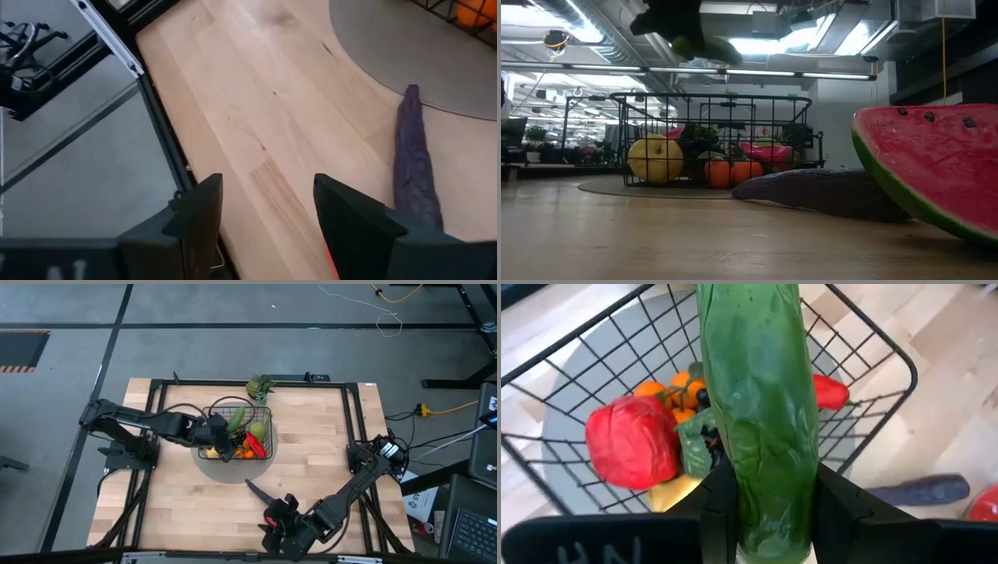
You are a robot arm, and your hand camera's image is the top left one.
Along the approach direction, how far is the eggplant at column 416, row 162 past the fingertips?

10.3 cm

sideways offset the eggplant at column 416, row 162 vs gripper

right 13.7 cm

